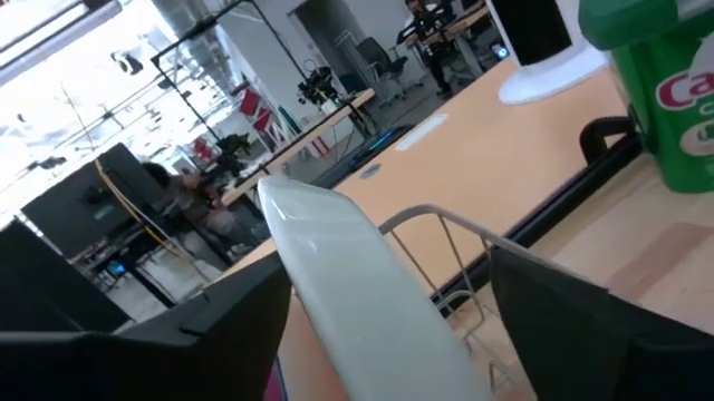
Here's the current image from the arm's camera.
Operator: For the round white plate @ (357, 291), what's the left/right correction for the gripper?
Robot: 1.1 centimetres to the left, roughly.
